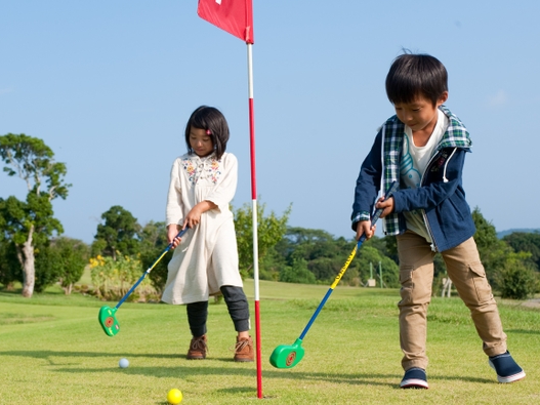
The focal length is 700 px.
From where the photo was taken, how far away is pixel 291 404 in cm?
300

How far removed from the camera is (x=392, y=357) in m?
4.68

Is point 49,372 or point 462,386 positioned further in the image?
point 49,372

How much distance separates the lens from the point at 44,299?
88.1 feet

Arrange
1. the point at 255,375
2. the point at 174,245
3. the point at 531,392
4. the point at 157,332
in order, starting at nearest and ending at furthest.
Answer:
the point at 531,392, the point at 255,375, the point at 174,245, the point at 157,332

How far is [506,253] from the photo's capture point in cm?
3189

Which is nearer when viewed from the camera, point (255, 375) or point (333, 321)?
point (255, 375)

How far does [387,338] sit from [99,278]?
1000 inches

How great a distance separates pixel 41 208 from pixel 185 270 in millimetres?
26724

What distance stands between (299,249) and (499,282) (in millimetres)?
31504

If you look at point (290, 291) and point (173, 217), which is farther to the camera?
point (290, 291)

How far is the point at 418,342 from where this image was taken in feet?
11.9

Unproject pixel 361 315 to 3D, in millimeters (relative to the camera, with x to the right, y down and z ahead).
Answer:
(1122, 1389, 8720)

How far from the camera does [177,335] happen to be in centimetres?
689

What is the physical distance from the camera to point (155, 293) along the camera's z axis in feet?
95.7

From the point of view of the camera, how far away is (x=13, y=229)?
29.8 m

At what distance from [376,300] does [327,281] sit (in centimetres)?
3293

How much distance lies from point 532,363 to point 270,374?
155 centimetres

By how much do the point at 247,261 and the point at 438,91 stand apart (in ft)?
70.7

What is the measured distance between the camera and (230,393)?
340 centimetres

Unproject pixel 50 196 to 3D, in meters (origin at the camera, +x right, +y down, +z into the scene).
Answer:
(-9.83, -0.27, 31.05)

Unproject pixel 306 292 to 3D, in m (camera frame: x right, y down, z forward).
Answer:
(1.79, 4.38, 34.25)

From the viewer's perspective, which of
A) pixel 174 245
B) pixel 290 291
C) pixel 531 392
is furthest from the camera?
pixel 290 291
